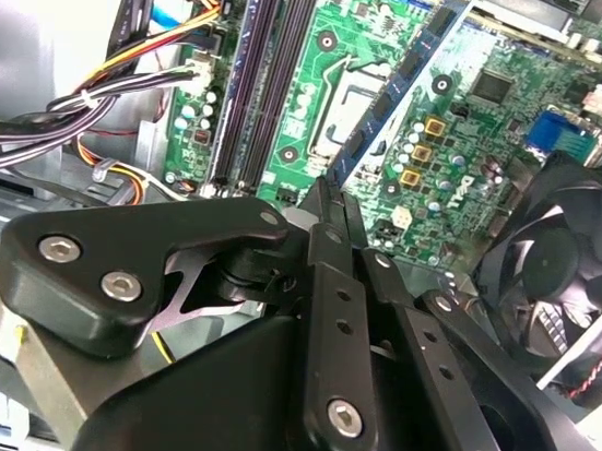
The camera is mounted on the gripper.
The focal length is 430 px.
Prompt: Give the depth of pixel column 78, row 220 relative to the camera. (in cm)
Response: 8.2cm

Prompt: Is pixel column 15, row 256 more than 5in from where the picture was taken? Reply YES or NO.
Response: NO

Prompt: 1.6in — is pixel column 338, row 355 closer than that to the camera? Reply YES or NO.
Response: NO

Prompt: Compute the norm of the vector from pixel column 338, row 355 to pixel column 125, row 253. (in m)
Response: 0.043m

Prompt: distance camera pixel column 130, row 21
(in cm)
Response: 20.8cm

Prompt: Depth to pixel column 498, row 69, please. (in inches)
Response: 10.3in

